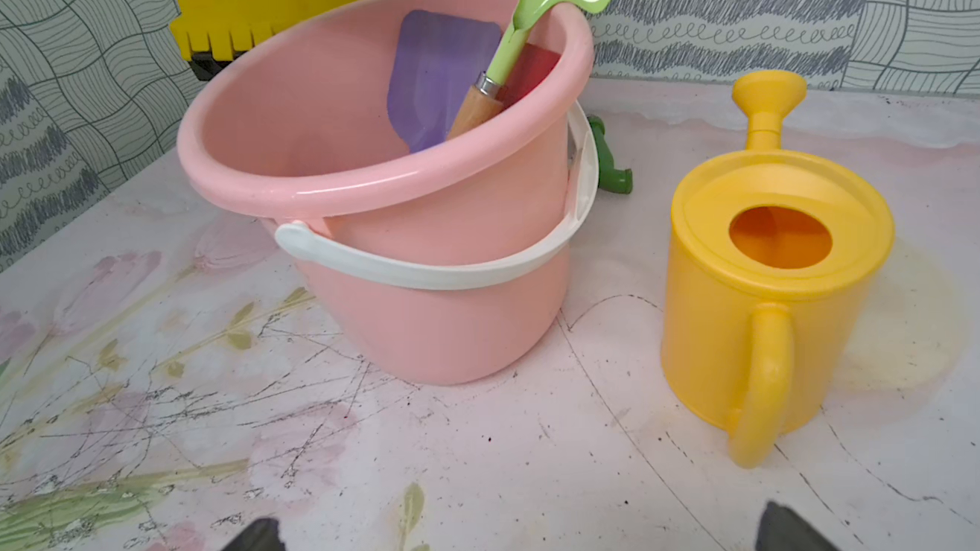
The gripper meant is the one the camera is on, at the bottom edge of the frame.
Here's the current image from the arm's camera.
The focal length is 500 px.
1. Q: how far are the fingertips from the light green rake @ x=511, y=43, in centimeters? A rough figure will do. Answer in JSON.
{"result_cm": 25}
